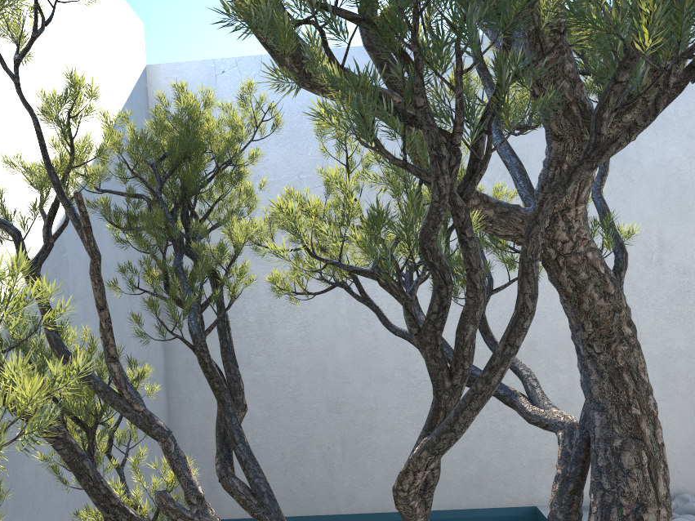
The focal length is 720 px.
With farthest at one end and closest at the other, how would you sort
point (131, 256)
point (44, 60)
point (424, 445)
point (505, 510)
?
point (505, 510) > point (131, 256) > point (44, 60) > point (424, 445)

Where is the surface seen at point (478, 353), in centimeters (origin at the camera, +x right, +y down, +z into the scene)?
(76, 54, 422)

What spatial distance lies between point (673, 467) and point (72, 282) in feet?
11.2

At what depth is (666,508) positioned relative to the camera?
4.17 feet

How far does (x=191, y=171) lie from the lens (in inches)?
69.3

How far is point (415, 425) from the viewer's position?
4.20 m

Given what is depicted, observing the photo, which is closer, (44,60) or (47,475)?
(47,475)

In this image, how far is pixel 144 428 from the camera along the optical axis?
1312 millimetres

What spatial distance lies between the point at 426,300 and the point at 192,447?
1651 millimetres

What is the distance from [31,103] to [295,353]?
2.06m

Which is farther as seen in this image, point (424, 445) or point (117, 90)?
point (117, 90)

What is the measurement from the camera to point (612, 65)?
813mm

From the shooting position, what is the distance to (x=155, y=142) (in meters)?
1.86

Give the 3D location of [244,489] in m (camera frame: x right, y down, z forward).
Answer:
(-0.22, 0.48, 1.49)

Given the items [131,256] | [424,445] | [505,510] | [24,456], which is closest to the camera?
[424,445]

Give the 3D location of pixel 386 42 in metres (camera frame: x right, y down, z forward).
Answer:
(0.04, -0.24, 0.82)

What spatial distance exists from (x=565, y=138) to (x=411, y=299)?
0.45 meters

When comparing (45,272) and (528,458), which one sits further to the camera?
(528,458)

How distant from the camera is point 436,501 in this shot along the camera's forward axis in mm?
4160

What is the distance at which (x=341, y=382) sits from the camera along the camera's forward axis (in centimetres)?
423

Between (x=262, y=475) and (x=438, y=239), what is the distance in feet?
2.32

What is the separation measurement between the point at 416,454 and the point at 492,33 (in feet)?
2.58

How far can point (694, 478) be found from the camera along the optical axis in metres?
4.12
